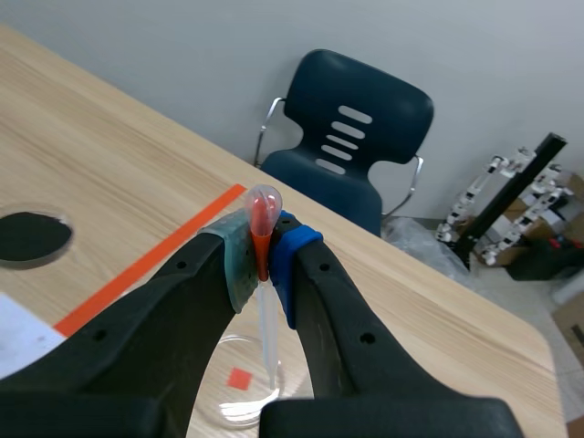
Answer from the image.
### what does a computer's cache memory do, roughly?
It keeps recently or often used data close to the processor so it can be fetched faster.

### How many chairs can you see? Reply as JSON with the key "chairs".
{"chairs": 1}

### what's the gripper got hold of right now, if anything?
It's holding a slim clear pipette-like tube with a rounded top and some red-orange inside.

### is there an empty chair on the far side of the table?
Yes, an empty dark blue chair is there.

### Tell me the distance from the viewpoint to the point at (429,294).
The camera is 53.8 cm from the point at (429,294).

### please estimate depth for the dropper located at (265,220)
The dropper located at (265,220) sits about 11.0 cm away.

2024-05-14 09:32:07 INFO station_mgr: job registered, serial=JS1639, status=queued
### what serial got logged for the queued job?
The logged serial is JS1639.

